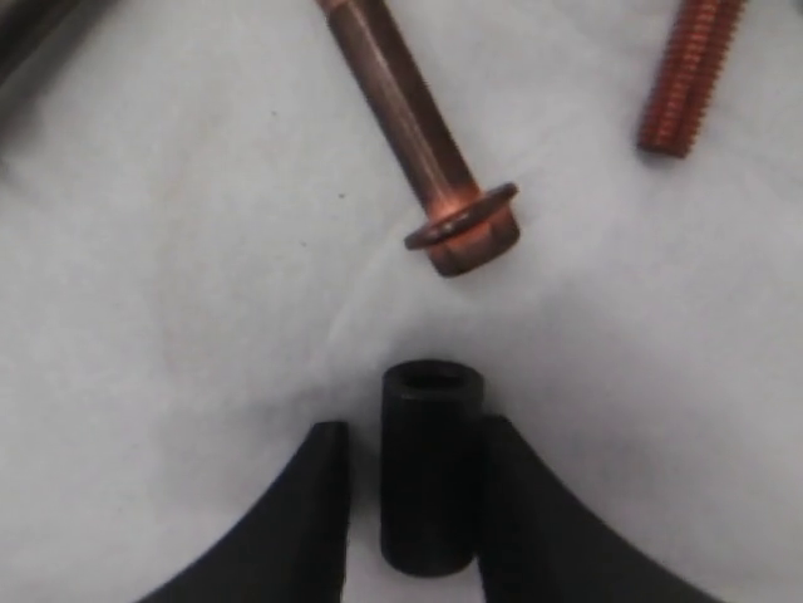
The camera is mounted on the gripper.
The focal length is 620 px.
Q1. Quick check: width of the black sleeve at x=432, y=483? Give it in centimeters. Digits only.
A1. 1.7

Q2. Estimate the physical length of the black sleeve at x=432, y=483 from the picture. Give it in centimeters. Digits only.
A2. 3.6

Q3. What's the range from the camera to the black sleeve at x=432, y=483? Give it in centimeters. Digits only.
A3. 10.1

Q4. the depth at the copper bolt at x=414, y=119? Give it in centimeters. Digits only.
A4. 9.4

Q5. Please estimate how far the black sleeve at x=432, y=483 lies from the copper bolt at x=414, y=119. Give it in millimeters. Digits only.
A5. 58

